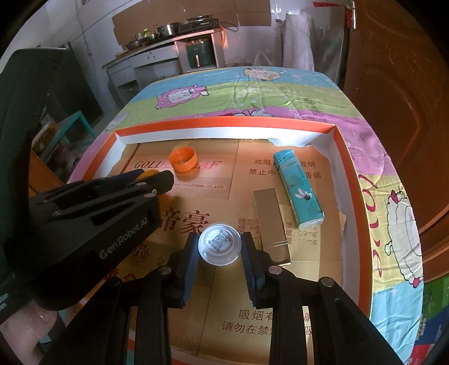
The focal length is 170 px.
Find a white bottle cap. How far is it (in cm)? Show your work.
Location: (219, 243)
Endpoints: (220, 223), (220, 266)
Size in the image = 266 - 223 = 43 px
Real size: about 3.0 cm
Distance = focal length * real size / size in the image = 170 * 3.0 / 43 = 11.9 cm
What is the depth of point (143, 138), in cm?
22.1
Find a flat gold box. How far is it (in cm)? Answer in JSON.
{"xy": [271, 222], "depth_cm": 11.7}
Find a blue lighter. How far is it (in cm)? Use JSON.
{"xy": [299, 188], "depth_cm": 13.5}
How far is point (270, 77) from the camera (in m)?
0.318
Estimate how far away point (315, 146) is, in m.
0.171
